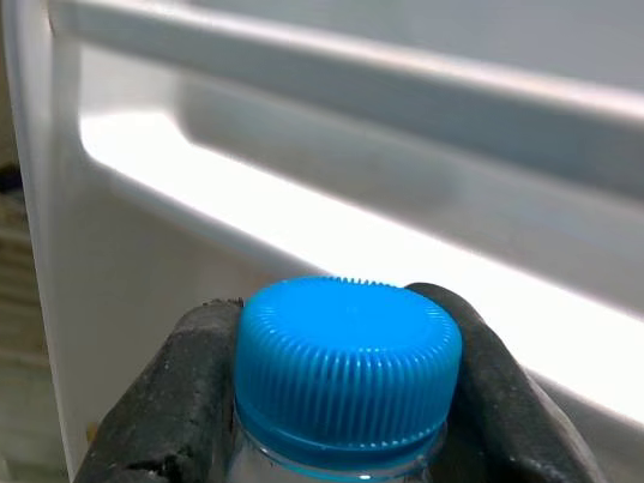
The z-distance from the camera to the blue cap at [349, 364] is 5.9 cm.
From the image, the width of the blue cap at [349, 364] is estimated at 3.0 cm.
